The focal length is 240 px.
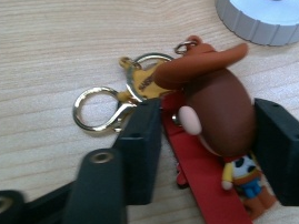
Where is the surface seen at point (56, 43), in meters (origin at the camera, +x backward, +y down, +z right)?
(-0.136, -0.037, -0.049)

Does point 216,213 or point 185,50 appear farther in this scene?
point 185,50

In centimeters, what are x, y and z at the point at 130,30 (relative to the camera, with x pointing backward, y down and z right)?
(-13.4, -4.5, -1.0)

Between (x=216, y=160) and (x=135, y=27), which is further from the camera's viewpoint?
(x=135, y=27)

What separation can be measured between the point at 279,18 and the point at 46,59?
0.398ft

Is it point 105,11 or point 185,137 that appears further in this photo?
point 105,11

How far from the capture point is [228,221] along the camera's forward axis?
0.255ft

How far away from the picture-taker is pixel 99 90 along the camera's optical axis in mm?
123

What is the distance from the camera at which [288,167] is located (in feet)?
0.211

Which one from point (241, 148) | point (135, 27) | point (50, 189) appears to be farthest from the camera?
point (135, 27)

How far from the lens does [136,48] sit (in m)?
0.130

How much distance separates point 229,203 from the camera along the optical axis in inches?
3.14

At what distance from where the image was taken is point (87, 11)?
5.57 inches

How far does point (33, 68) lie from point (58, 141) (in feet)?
0.140

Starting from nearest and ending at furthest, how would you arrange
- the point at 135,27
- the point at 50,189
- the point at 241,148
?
the point at 241,148 < the point at 50,189 < the point at 135,27

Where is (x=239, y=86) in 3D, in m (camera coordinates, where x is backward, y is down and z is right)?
(-0.081, -0.009, 0.032)

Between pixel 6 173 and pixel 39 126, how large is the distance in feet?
0.078

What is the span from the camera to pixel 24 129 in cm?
12.0

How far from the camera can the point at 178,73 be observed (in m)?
0.080

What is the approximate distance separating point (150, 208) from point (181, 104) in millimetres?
46

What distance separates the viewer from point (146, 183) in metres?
0.073

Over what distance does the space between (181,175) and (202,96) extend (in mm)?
39

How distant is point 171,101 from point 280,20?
0.234 ft
